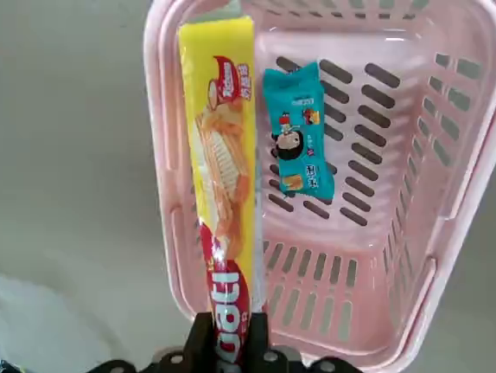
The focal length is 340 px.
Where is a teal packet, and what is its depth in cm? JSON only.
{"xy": [295, 95], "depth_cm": 30.0}
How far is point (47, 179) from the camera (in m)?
0.498
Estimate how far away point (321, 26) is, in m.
0.289
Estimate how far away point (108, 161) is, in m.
0.444
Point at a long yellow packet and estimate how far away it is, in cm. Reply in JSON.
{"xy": [215, 48], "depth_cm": 10.2}
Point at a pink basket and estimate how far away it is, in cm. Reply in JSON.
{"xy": [425, 77], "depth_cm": 27.6}
